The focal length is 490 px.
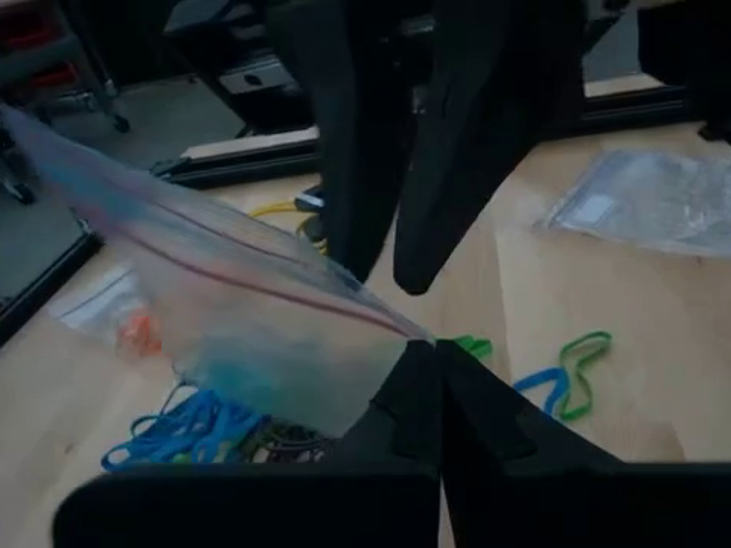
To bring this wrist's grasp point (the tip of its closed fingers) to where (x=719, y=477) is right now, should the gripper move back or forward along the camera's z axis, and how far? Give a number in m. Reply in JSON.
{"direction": "back", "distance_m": 0.075}

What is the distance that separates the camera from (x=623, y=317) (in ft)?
1.095

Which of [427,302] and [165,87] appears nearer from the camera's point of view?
[427,302]

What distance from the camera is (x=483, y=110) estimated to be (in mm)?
113

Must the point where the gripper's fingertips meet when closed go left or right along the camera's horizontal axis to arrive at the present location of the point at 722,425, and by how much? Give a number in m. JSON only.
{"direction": "right", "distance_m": 0.179}

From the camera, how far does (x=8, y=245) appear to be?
2.656 metres

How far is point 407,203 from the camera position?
114 millimetres

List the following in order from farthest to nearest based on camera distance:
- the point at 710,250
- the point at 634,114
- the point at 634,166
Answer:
the point at 634,114 → the point at 634,166 → the point at 710,250

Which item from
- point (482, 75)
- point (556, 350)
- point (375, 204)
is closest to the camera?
point (482, 75)

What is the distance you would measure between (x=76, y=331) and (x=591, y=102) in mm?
623

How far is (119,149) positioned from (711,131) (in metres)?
3.733

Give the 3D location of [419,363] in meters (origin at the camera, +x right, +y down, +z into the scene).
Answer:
(0.010, 0.017, 0.093)

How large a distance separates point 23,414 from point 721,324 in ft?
1.699

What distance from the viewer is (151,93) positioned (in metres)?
4.732

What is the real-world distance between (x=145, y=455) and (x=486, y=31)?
12.83 inches

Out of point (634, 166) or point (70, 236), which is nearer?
point (634, 166)

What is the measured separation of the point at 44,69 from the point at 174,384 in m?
4.079

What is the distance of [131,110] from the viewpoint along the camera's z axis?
4354 millimetres

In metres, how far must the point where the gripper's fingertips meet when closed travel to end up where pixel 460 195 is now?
0.040

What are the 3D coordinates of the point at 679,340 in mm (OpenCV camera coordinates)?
(205, 43, 307)

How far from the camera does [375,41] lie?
5.68 inches

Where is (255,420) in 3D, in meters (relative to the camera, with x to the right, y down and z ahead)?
(-0.070, 0.094, 0.320)

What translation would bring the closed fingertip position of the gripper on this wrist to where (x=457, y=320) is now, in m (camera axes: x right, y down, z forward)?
(0.053, 0.015, 0.264)

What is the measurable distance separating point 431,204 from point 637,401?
24.1cm

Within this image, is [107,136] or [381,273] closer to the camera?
[381,273]

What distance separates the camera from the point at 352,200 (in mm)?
125

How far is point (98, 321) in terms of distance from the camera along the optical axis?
1.528ft
